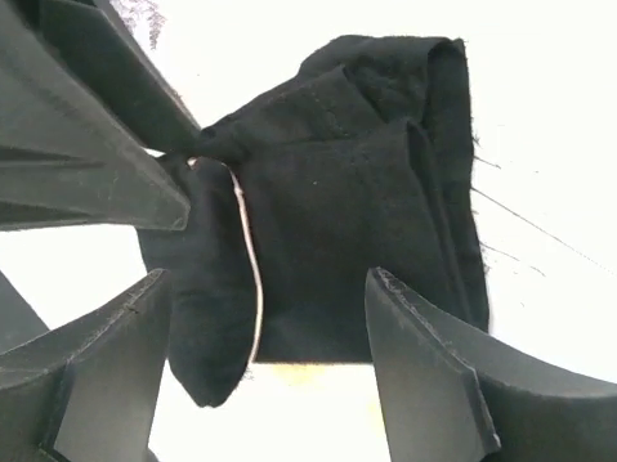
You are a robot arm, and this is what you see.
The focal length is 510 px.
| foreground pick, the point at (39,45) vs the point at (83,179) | The point at (39,45) |
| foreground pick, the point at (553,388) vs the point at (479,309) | The point at (553,388) |
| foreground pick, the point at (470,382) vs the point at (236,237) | The point at (470,382) |
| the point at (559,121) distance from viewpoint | 14.9 centimetres |
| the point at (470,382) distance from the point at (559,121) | 10.4 centimetres |
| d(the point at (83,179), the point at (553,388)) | 13.6 centimetres |
